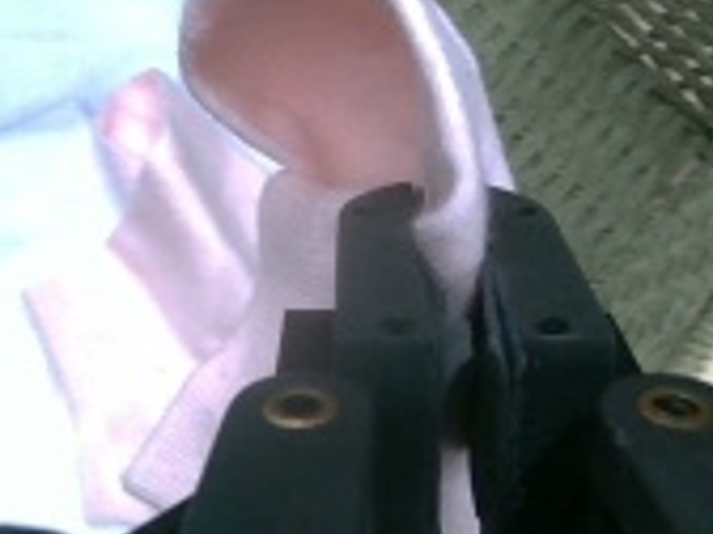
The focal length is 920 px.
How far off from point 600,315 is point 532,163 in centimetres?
25.1

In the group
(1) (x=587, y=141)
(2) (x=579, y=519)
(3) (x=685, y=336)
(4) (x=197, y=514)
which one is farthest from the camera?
(1) (x=587, y=141)

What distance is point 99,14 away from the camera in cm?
28.4

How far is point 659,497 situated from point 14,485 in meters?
0.208

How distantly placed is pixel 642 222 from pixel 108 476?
20.5 cm

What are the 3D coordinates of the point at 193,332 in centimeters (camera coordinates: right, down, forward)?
(-4.5, 1.8, 25.5)

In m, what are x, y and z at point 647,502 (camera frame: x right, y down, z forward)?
(0.020, 0.016, 0.064)

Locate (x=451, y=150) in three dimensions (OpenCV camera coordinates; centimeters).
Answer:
(1.1, -1.4, 10.6)

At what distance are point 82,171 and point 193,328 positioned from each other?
5.4 centimetres

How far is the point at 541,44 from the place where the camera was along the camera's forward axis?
337 mm

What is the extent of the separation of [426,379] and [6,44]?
0.242m

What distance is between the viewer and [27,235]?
0.252 m

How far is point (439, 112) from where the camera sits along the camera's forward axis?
107 mm

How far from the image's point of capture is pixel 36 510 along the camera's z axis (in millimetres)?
235

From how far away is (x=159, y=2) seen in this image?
28.8 cm

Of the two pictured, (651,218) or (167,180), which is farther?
(651,218)

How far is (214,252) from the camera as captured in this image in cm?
25.4

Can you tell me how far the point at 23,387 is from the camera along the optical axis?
9.61 inches

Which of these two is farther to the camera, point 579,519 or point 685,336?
point 685,336

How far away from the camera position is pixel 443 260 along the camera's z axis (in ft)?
0.334

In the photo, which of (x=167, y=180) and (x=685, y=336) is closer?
(x=685, y=336)

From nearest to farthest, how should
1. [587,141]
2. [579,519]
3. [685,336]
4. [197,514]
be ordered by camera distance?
1. [197,514]
2. [579,519]
3. [685,336]
4. [587,141]

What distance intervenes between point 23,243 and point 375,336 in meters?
0.195
